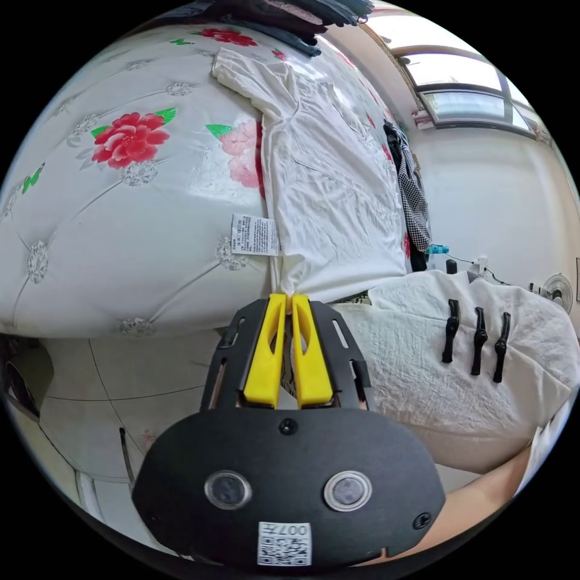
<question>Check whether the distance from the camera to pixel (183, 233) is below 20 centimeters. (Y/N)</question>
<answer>Y.</answer>
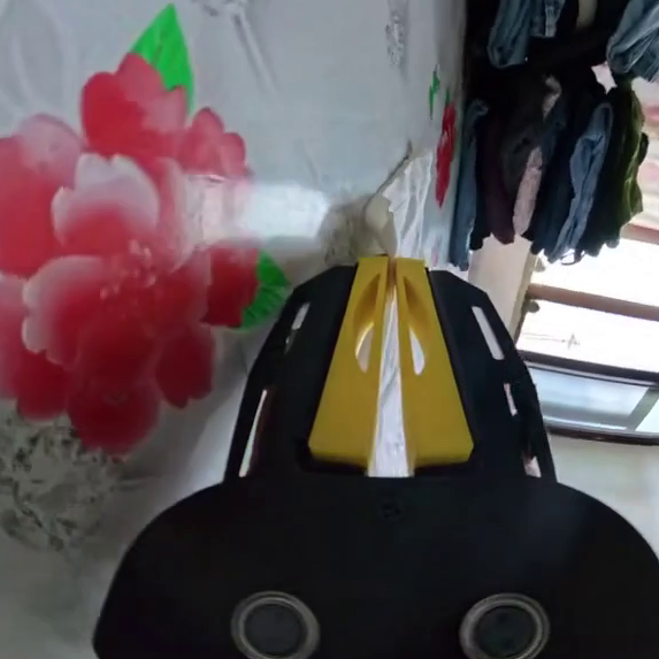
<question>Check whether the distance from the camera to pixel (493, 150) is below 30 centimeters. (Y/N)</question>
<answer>N.</answer>
